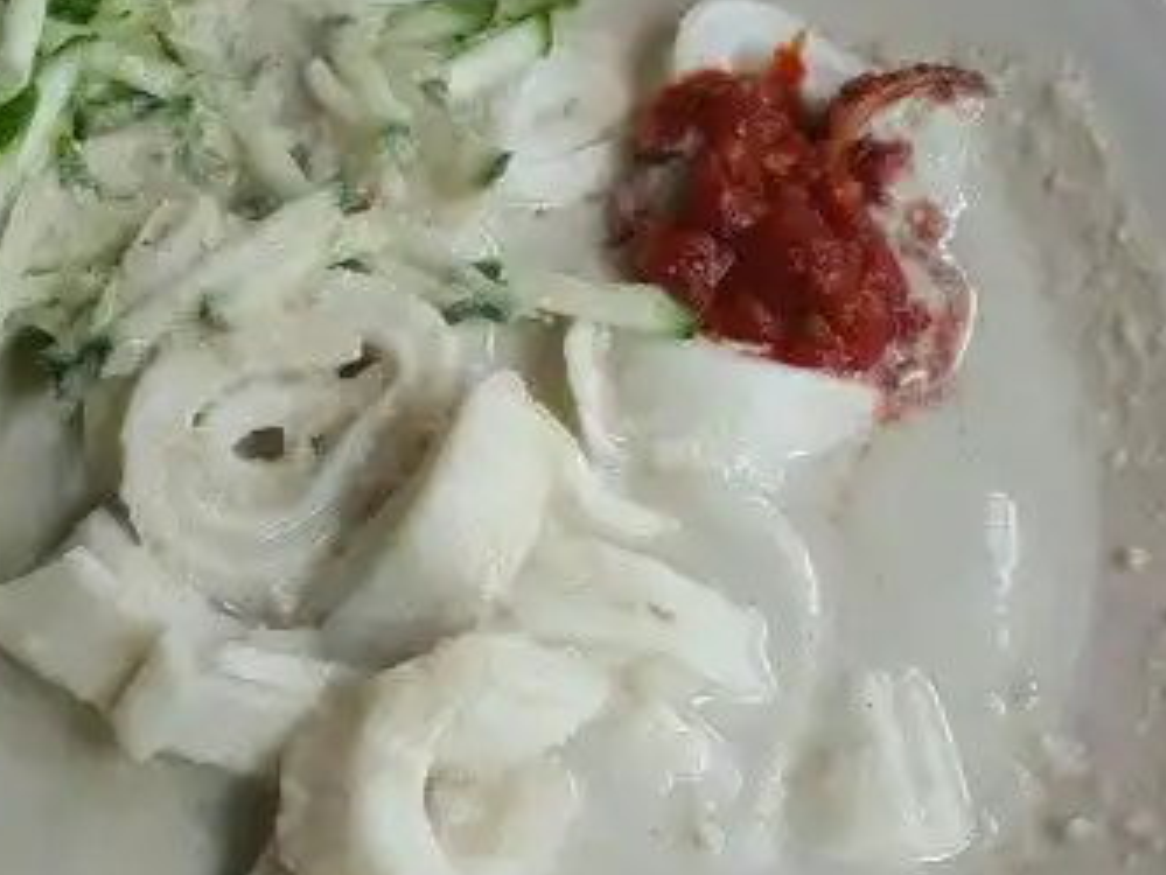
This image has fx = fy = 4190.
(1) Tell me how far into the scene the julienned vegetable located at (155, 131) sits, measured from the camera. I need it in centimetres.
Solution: 52.3 cm
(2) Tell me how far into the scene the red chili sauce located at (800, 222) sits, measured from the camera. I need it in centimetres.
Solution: 50.5 cm
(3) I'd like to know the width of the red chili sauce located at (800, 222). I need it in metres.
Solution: 0.042 m
